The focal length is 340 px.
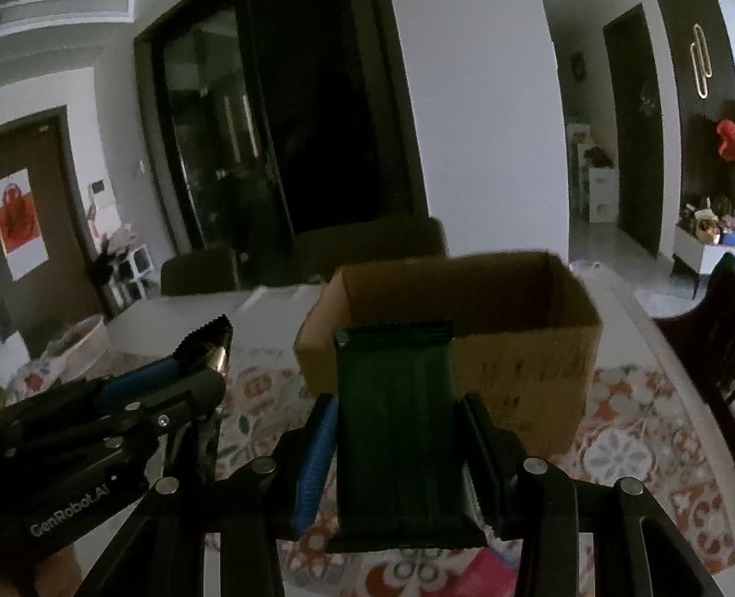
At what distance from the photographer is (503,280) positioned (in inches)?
13.02

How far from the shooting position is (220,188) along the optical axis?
170.9 centimetres

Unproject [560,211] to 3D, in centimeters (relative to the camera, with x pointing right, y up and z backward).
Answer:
(77.8, 36.4, -119.0)

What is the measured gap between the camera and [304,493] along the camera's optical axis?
7.3 centimetres

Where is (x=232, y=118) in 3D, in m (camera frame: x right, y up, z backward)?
(-0.724, 0.935, -1.489)

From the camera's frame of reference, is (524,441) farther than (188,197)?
No

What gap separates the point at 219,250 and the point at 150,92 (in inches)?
61.09

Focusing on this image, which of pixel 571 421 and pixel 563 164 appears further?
pixel 563 164

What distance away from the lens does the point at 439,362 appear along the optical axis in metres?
0.126

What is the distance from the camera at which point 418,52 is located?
103.9cm

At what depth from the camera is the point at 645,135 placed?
5.859 ft

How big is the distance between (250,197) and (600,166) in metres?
3.116

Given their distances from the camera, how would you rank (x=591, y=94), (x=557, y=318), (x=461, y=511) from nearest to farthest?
(x=461, y=511)
(x=557, y=318)
(x=591, y=94)

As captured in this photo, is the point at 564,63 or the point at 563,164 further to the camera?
the point at 564,63

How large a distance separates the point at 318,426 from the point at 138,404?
63mm

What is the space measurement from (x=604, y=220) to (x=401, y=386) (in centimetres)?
360.8

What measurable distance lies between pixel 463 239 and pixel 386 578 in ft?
4.324

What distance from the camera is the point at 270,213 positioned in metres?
1.700

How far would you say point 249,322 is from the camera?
0.658 meters

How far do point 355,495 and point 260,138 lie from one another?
1.716 m

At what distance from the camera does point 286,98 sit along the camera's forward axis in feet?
4.577

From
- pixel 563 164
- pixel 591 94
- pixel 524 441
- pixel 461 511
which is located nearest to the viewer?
pixel 461 511

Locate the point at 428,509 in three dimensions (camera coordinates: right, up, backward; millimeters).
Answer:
(18, -67, -92)
